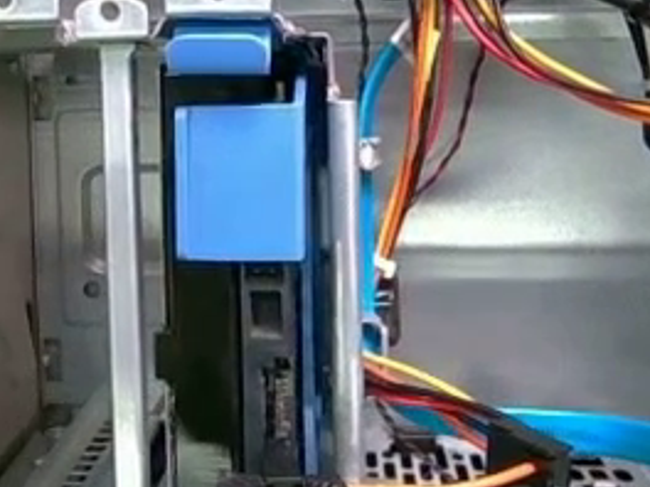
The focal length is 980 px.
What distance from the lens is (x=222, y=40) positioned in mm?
152

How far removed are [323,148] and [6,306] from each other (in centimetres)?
15.4

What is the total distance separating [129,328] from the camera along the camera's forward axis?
0.17 metres

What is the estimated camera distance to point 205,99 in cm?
15.9

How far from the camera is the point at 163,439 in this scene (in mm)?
173

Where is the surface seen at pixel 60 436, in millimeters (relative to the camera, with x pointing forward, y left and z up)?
(285, 77, -56)

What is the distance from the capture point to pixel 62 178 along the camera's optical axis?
31.5 centimetres

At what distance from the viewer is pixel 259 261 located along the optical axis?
16.4cm

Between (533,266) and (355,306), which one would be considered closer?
(355,306)

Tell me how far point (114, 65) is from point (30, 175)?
16.4cm

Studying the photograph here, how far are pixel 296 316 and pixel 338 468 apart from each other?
2.9 centimetres

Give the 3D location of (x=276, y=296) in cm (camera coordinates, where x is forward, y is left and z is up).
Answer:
(16.8, 0.9, -0.9)

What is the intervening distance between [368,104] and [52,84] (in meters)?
0.12

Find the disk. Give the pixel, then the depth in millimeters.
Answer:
(267,352), 170 millimeters

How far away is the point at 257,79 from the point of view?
0.16 m

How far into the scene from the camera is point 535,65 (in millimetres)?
229
